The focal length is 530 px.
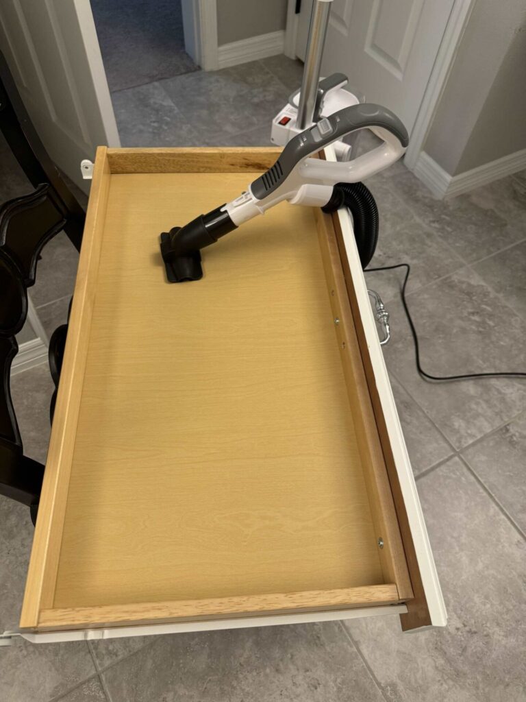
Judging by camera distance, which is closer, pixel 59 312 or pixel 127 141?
pixel 59 312

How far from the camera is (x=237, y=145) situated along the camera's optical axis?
2.18 metres

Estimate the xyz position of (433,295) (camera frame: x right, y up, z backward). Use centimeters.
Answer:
(57, 19, -178)

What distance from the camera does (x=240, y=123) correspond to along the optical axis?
2.26m

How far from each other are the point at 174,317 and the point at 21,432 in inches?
30.7

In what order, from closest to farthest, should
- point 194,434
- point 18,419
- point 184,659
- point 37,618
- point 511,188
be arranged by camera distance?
point 37,618 < point 194,434 < point 184,659 < point 18,419 < point 511,188

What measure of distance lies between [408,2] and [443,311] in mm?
1059

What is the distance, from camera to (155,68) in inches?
97.9

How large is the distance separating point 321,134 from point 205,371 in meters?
0.38

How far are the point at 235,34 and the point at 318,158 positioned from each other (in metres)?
1.76

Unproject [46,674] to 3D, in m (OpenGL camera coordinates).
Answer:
(-0.46, -0.69, -1.13)

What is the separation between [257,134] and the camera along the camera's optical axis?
2.22 meters

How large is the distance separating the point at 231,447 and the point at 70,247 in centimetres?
130

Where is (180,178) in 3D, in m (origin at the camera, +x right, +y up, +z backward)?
(-0.16, 0.34, -1.06)

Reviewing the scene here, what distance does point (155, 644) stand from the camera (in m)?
1.17

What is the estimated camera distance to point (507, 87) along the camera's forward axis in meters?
1.71

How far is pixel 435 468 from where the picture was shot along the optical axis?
56.6 inches

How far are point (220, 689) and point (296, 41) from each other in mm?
2586

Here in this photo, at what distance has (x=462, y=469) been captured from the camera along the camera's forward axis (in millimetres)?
1438

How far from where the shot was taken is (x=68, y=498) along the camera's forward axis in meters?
0.71

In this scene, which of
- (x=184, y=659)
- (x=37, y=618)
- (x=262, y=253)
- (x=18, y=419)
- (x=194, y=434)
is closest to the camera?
(x=37, y=618)

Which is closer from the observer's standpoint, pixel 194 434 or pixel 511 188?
pixel 194 434

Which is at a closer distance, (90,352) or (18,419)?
(90,352)
